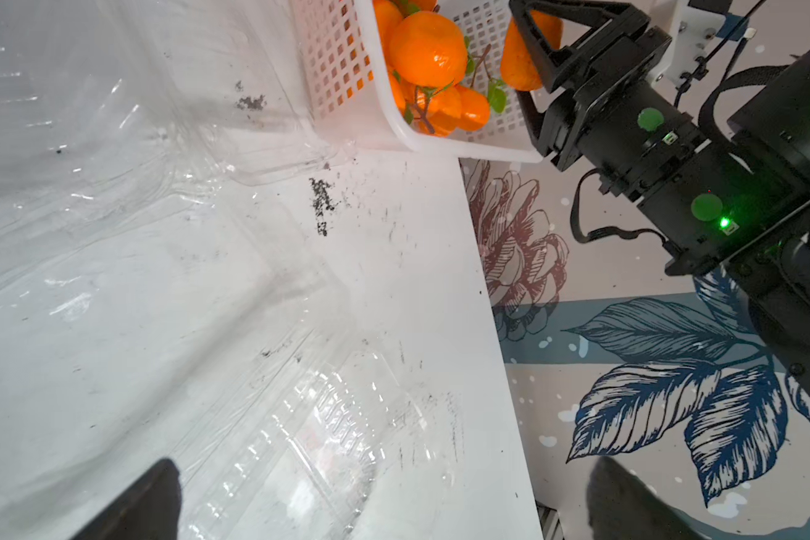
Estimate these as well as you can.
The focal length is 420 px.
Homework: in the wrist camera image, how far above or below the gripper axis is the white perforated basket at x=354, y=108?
0.029 metres up.
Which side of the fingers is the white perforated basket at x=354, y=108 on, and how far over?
0.021 metres left.
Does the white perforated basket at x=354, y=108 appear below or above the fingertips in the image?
Above.
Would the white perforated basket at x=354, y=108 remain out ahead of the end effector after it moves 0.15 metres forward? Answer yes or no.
Yes.
